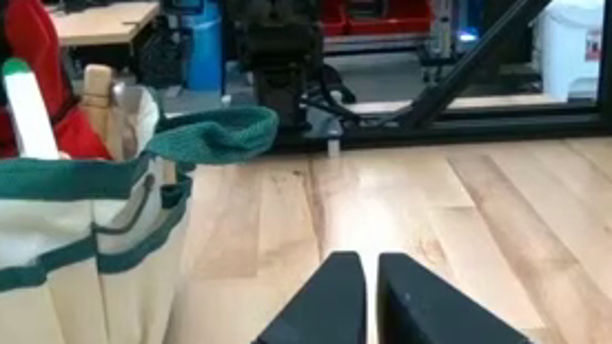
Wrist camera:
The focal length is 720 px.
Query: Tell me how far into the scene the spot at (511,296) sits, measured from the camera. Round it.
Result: 47 centimetres
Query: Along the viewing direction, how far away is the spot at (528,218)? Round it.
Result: 58 centimetres
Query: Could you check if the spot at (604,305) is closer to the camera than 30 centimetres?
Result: nope
